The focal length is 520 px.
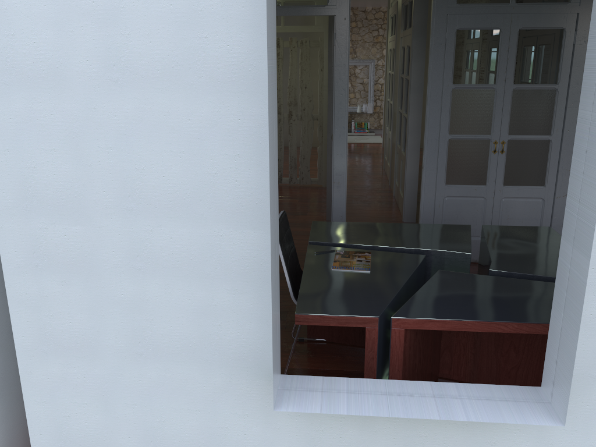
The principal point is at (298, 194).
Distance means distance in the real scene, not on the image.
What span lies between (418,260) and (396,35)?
191 inches

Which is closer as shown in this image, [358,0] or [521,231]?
[521,231]

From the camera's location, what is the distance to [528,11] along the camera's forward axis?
4.17 metres

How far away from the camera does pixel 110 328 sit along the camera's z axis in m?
1.95

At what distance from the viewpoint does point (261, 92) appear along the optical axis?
5.50 ft

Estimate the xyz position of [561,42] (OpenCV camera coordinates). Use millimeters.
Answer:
(2165, -1249, 4236)

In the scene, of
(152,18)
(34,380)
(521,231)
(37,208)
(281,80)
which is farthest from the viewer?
(281,80)

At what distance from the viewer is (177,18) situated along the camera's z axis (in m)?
1.64

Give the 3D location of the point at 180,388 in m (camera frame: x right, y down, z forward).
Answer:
(-0.45, 0.75, 1.99)

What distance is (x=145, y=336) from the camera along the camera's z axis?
1947mm

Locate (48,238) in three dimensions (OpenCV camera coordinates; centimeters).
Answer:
(-91, 16, 188)

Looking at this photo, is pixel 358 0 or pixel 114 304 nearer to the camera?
pixel 114 304

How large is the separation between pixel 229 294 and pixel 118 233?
452 mm

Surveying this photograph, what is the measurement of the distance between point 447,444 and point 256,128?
138cm

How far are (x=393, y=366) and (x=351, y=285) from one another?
473 millimetres

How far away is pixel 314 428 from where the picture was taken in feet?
6.52

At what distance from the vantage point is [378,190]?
7414 millimetres

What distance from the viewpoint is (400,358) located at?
8.09 ft

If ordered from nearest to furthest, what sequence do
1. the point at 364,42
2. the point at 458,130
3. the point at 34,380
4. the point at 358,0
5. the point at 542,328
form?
the point at 34,380 < the point at 542,328 < the point at 458,130 < the point at 358,0 < the point at 364,42

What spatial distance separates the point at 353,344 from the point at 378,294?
88cm

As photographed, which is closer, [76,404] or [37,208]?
[37,208]

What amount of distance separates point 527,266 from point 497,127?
179 cm

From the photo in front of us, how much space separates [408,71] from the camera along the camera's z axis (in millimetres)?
6075
